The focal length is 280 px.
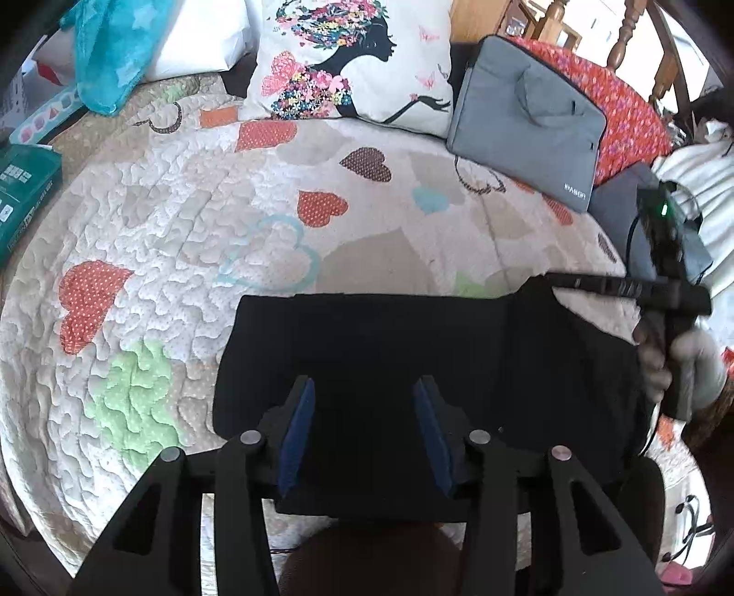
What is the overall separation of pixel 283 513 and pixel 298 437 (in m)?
0.10

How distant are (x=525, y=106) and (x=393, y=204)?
373 mm

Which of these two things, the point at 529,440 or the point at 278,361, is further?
the point at 529,440

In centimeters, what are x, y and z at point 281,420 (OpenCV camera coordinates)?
(-2.7, 3.7, 8.5)

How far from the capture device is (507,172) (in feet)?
1.46

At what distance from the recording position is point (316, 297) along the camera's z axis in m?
0.19

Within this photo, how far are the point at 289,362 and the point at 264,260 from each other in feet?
0.36

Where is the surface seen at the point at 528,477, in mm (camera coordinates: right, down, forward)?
(47, 49, 61)

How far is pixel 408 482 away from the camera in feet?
0.51

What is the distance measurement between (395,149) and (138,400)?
0.45 m

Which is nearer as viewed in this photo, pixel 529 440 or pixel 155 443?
pixel 155 443

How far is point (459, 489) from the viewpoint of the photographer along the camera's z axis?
6.3 centimetres

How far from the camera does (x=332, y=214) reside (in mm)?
290

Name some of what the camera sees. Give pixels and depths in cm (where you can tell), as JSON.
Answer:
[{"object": "red patterned pillow", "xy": [624, 106]}, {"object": "heart-patterned quilt", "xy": [184, 220], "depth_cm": 23.0}, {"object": "grey laptop bag", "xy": [528, 124], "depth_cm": 39.3}, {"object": "floral silhouette", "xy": [353, 60]}, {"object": "black pants", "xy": [390, 349], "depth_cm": 19.2}, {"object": "teal cloth", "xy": [115, 51]}]

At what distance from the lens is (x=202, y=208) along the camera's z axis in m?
0.24

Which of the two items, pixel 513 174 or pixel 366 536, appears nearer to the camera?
pixel 366 536

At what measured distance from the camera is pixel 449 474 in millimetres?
65

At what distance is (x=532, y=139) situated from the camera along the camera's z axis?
1.344 ft
